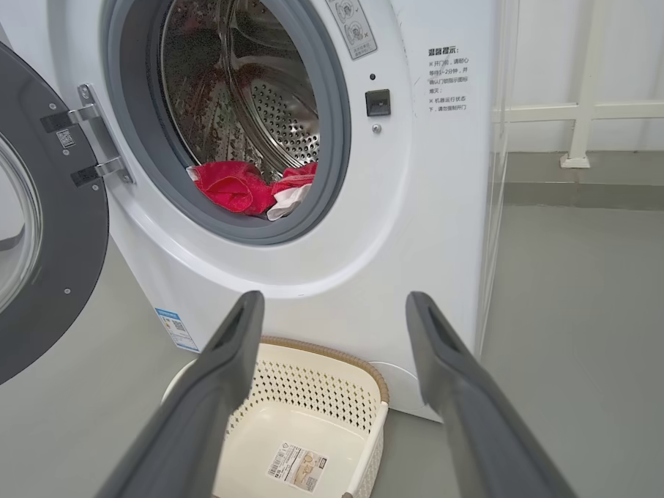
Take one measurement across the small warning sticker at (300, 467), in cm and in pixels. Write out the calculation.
True size ≈ 8.1 cm
Edges: (274, 458), (321, 475)
Apparent size = √((321 − 274)² + (475 − 458)²) = 50 px
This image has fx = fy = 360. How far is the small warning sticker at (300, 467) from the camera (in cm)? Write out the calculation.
Distance = focal length × true size / apparent size = 360 × 8.1 / 50 = 58.3 cm
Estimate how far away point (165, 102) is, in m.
0.540
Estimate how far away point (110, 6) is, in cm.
38.6
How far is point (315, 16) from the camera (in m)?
0.316
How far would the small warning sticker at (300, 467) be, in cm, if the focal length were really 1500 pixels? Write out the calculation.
Distance = focal length × true size / apparent size = 1500 × 8.1 / 50 = 243.0 cm
